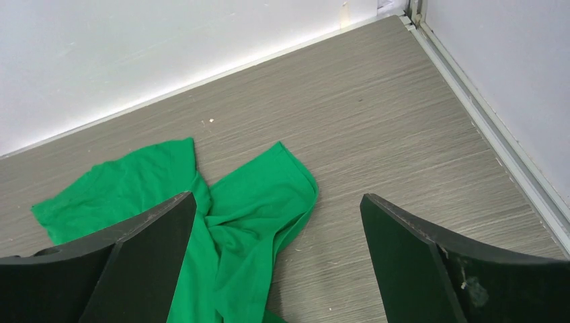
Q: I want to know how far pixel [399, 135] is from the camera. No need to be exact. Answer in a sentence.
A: The range from the camera to pixel [399, 135] is 425 mm.
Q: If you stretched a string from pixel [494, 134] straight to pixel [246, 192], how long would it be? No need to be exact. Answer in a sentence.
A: The actual distance between pixel [494, 134] and pixel [246, 192] is close to 354 mm.
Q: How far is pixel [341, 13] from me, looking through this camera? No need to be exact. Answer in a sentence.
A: The estimated depth of pixel [341, 13] from the camera is 558 mm.
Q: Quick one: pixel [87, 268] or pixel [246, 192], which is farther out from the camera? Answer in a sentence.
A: Given pixel [246, 192] and pixel [87, 268], the farther one from the lens is pixel [246, 192].
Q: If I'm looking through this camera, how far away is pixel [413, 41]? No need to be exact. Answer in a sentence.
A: Pixel [413, 41] is at a depth of 503 mm.
